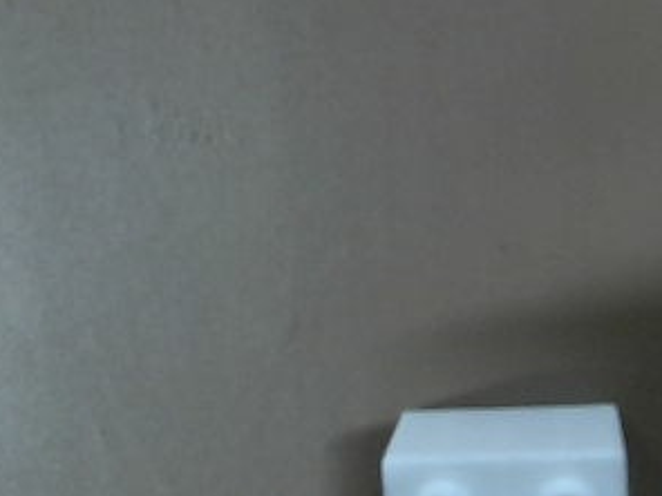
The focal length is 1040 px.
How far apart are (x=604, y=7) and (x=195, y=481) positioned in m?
0.098

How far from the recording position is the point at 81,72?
166 mm

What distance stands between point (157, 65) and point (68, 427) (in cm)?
6.0

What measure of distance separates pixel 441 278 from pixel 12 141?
7.0cm

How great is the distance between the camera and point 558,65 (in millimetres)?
149

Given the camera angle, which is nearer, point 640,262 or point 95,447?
point 640,262

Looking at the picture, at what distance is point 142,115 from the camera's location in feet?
0.541

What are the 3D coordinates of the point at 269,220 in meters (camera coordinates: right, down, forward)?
(-0.009, -0.004, 0.163)

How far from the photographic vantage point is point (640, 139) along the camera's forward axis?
148 millimetres

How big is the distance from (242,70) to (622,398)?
0.077 m

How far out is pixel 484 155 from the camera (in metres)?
0.154

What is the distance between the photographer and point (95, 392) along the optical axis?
0.175 metres

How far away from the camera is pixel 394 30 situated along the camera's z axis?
154 mm

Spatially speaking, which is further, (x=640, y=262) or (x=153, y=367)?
(x=153, y=367)

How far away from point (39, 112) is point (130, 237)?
24 millimetres

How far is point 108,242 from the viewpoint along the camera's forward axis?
0.558 ft

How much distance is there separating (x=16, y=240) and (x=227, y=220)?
34 millimetres

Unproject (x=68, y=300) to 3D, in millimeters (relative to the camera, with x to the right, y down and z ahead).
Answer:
(-41, 8, 173)

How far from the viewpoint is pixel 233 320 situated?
0.551 feet

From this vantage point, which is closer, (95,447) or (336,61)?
(336,61)

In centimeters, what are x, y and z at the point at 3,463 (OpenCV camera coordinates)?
(-5.2, 3.4, 18.1)
